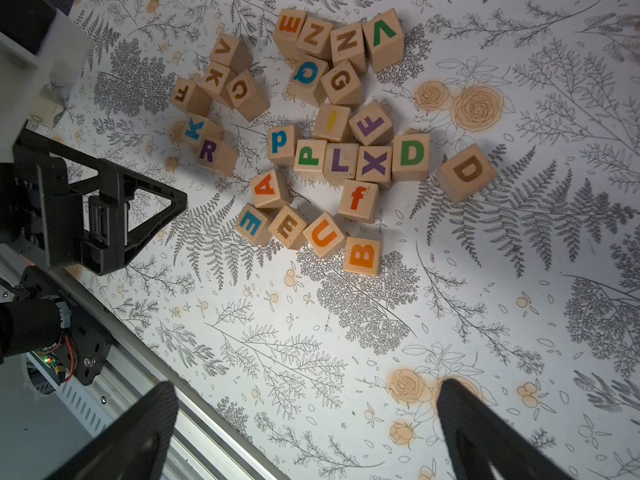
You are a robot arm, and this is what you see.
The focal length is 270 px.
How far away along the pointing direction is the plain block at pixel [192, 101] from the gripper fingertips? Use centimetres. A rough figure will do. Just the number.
28
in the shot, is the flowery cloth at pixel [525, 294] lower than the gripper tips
no
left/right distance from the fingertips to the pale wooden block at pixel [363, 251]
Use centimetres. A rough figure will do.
right 5
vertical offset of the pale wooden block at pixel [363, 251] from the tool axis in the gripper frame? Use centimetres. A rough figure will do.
down 2
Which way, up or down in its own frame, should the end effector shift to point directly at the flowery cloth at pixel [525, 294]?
down
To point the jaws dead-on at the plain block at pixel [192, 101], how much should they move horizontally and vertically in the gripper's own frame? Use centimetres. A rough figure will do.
left 13 and up 9
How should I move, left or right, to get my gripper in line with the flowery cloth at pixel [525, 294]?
right
